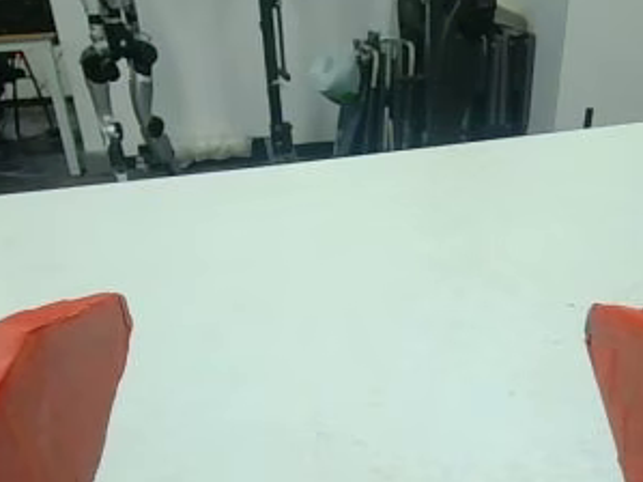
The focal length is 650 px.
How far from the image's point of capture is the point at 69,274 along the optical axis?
15.65 inches

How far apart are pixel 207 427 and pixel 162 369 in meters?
0.052

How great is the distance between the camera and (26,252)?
17.13 inches

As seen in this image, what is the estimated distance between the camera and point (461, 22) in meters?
1.757

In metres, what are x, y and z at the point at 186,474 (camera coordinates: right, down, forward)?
(-0.048, 0.081, 0.219)

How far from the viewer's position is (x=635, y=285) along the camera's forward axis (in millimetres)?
347

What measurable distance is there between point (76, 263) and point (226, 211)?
0.401ft

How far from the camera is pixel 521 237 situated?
16.73 inches

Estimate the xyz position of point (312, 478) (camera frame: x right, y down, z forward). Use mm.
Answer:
(-3, 81, 214)

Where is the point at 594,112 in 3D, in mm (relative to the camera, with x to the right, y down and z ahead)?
(721, -333, 1768)

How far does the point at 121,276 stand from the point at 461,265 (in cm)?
20.0

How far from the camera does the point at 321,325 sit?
0.320 meters

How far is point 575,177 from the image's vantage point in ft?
1.805

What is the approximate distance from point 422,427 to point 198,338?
126mm

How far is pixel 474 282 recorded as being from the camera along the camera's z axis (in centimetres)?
36.1

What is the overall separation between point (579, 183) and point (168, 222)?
321mm

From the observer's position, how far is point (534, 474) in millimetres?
208
